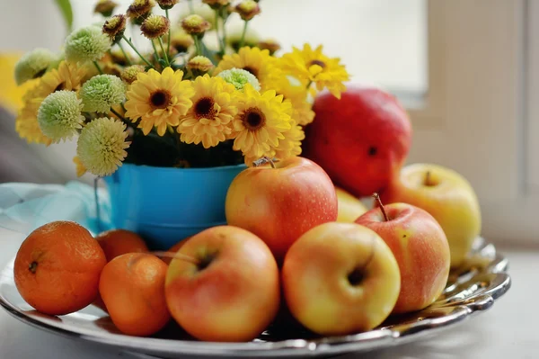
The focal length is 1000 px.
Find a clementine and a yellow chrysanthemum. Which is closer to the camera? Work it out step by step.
Clementine: at (58, 268), depth: about 66.8 cm
Yellow chrysanthemum: at (39, 94), depth: about 74.1 cm
Compare the depths: 66.8 < 74.1
Closer: clementine
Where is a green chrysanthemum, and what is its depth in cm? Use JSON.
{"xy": [102, 146], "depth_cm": 68.5}
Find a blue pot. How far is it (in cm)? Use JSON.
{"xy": [169, 200], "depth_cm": 73.5}
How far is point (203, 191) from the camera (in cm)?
73.1
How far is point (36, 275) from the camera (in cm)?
66.8
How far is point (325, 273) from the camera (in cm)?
61.4
